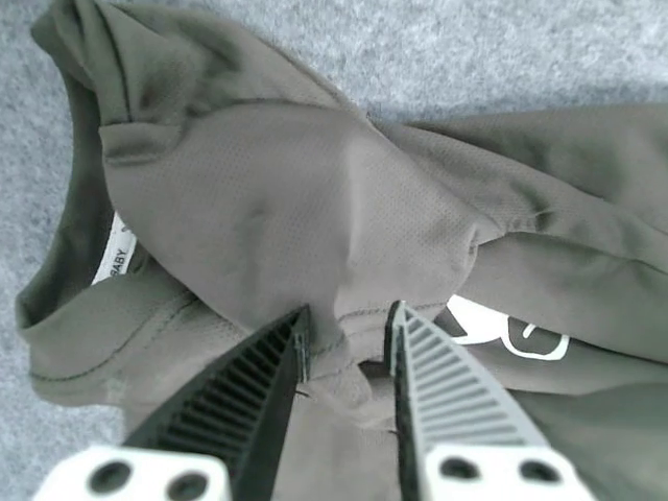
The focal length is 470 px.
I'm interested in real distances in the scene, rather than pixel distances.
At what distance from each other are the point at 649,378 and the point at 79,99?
0.227m

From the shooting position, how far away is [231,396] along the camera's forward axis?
9.5 centimetres

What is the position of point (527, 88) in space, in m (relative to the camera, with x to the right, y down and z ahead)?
(0.070, -0.055, 0.165)

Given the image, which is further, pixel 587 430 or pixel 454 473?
pixel 587 430

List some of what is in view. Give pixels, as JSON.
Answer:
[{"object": "shirt", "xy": [313, 199]}, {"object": "collar", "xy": [62, 272]}]

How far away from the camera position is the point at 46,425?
0.203 metres

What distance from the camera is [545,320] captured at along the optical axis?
17.7 cm

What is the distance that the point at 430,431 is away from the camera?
3.25 inches

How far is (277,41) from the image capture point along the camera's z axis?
0.161 m

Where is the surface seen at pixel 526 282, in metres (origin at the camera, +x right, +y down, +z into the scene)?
(0.073, 0.013, 0.173)

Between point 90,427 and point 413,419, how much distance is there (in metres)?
0.171

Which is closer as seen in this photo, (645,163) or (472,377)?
(472,377)

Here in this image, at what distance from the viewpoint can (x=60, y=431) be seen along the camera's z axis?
0.204m

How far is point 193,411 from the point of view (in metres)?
0.088

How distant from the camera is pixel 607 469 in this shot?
0.601 ft

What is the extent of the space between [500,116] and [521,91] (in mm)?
12

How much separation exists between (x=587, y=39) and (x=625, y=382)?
12.6 cm
